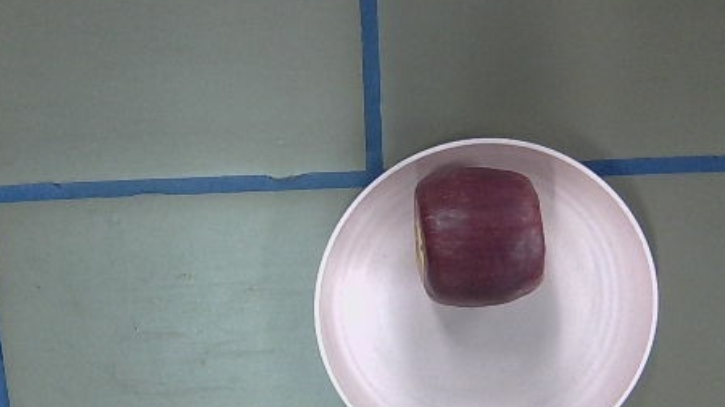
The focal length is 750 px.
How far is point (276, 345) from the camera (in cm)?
46.4
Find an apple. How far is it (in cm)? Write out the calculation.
Pixel: (480, 232)
Edges: (480, 166), (480, 306)
Size in pixels = 306 - 166 = 140 px
True size ~ 7.4 cm
Distance = focal length * true size / size in pixels = 750 * 7.4 / 140 = 39.6 cm
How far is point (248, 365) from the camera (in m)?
0.466
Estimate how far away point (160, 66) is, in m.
0.432
